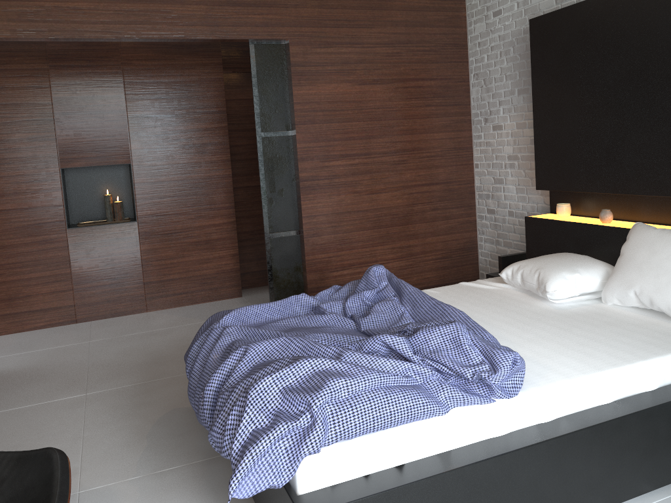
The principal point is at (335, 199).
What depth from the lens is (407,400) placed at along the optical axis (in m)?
1.76

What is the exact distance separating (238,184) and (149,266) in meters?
1.14

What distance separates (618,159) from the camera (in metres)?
3.20

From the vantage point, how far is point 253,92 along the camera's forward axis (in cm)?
414

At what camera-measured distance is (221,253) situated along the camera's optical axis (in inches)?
207

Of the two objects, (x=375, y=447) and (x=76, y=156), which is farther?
(x=76, y=156)

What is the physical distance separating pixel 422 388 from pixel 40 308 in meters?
3.96

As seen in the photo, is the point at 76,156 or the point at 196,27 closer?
the point at 196,27

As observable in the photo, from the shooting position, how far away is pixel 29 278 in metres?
4.69

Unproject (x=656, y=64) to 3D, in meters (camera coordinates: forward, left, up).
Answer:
(2.93, -1.63, 0.69)

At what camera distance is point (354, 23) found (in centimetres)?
430

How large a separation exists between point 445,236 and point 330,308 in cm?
216

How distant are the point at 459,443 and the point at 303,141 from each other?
2.73m

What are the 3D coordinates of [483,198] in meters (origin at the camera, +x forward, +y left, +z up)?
(4.69, -1.20, 0.01)

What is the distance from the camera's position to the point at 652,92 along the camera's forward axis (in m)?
2.97

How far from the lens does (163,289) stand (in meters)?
5.08

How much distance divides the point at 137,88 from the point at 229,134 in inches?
37.8

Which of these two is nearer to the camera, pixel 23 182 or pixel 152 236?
pixel 23 182

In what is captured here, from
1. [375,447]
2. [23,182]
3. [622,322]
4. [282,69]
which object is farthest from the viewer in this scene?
[23,182]

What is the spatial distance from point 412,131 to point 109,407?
2.84 metres

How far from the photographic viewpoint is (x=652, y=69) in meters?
2.96

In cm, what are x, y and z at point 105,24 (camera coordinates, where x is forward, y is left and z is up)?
(367, 146, 111)

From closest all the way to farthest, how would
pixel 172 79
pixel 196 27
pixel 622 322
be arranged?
pixel 622 322 → pixel 196 27 → pixel 172 79
